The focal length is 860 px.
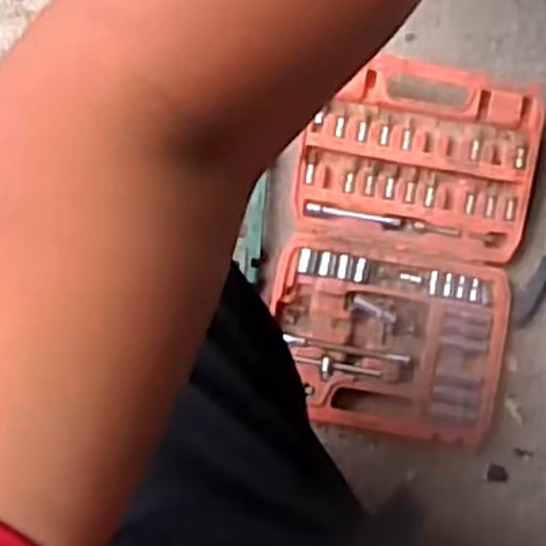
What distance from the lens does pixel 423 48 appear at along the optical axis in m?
0.960

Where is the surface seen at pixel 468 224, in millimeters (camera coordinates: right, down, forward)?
(210, -52, 905)

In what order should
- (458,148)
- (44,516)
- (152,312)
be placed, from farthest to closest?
(458,148)
(152,312)
(44,516)

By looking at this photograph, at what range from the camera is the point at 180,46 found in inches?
10.41

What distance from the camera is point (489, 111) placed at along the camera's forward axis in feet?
2.902

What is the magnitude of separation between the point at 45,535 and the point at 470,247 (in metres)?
0.731

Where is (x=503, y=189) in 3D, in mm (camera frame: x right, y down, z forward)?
(247, -90, 895)

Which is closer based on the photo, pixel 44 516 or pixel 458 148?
pixel 44 516

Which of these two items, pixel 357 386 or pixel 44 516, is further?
pixel 357 386

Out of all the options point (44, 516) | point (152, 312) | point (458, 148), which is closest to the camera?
point (44, 516)

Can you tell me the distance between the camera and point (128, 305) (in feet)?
0.838

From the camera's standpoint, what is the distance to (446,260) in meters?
0.908

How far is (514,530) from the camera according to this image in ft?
2.951

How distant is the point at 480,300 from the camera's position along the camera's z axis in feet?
2.943

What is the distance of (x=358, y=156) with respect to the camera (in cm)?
91.8

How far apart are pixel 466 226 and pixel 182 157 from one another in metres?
0.683

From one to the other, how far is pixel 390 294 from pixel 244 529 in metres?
0.445

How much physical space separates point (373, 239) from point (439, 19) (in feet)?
0.868

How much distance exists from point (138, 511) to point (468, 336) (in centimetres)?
47.5

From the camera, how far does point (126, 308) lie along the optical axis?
255 millimetres

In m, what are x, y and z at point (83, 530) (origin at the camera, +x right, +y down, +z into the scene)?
(-0.048, 0.068, 0.241)

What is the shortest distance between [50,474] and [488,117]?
743mm
